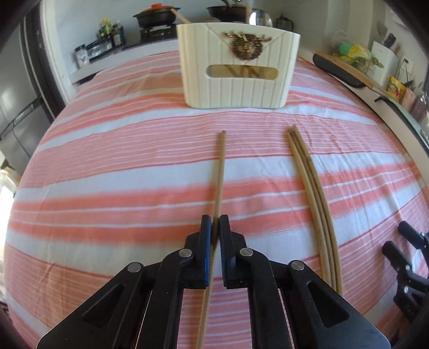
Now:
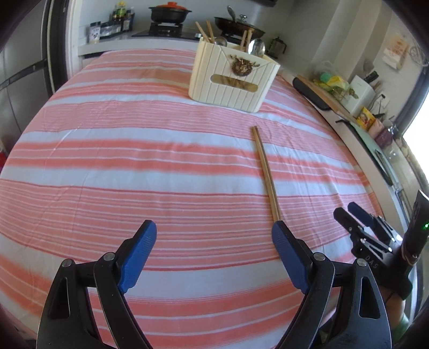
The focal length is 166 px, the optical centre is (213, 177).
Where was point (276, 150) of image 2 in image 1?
[322, 164]
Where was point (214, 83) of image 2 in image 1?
[214, 78]
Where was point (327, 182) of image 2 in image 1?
[387, 196]
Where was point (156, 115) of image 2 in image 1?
[139, 146]
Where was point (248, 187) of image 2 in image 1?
[284, 253]
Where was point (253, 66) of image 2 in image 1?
[263, 41]
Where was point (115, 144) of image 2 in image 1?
[89, 204]
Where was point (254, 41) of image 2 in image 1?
[255, 13]
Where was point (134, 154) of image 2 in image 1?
[110, 218]
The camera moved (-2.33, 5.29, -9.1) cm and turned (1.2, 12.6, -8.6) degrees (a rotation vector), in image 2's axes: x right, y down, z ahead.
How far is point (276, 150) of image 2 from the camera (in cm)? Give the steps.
Match in image 1: (322, 164)
Lens distortion: too large to triangulate
Depth ≈ 27.8 cm
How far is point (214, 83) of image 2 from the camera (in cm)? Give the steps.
Match in image 1: (214, 78)
Lens distortion: too large to triangulate
Depth ≈ 27.6 cm
